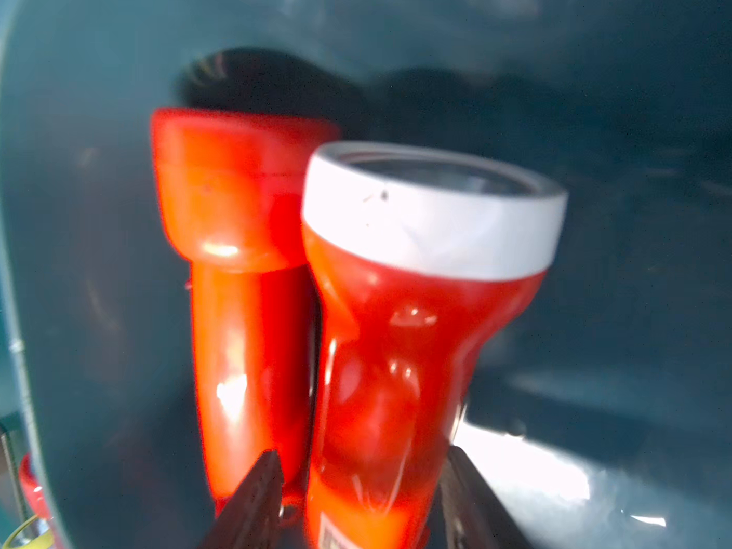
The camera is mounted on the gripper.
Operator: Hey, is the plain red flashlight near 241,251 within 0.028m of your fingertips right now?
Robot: no
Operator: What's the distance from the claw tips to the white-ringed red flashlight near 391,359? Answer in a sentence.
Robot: The straight-line distance between the gripper tips and the white-ringed red flashlight near 391,359 is 4.6cm.
